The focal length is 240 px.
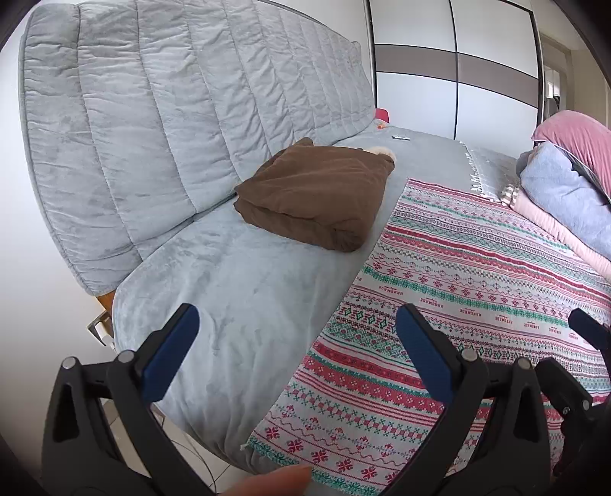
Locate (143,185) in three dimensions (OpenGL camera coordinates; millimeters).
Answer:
(-279, 105, -348)

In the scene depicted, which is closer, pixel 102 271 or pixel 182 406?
pixel 182 406

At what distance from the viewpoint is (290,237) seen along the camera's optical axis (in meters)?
0.463

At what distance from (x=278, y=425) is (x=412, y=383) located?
16.6 cm

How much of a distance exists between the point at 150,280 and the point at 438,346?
0.421 meters

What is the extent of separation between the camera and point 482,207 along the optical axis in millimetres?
530

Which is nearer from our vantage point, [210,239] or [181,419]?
[181,419]

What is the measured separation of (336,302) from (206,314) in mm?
187

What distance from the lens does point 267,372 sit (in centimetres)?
24.1

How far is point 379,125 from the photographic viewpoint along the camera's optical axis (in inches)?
52.95

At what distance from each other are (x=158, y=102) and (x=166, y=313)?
0.382m

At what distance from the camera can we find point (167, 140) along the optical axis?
365 mm

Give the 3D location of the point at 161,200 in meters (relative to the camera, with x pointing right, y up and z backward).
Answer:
(-0.257, 0.082, -0.383)

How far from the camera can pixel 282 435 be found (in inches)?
7.14

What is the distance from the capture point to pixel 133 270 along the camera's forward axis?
364 mm

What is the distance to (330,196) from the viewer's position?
444 millimetres

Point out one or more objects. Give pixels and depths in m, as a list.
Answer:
- large patterned cloth (477,290): 0.318 m
- quilted grey backrest (172,115): 0.360 m
- folded brown garment (317,195): 0.445 m
- grey sofa bed (237,290): 0.345 m
